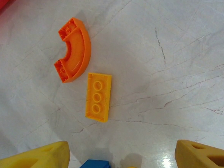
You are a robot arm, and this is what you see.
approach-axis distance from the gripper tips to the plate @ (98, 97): 113mm
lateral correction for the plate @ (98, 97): left
